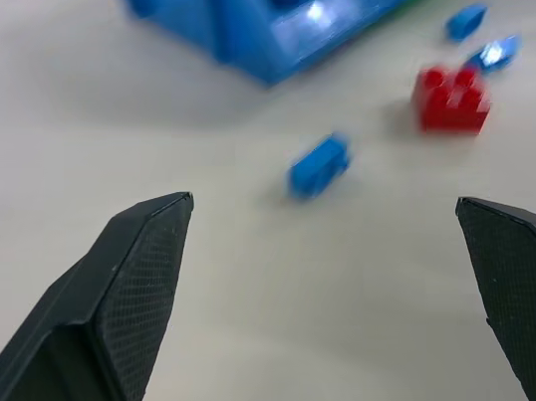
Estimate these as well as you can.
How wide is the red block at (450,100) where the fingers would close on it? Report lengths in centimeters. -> roughly 3.9 cm
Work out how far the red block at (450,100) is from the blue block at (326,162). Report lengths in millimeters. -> Somewhere around 79 mm.
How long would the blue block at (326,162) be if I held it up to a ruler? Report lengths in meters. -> Looks like 0.034 m.
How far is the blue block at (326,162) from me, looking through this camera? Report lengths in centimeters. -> 17.5 cm from the camera.
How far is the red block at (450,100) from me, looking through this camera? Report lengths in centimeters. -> Approximately 20.2 cm.
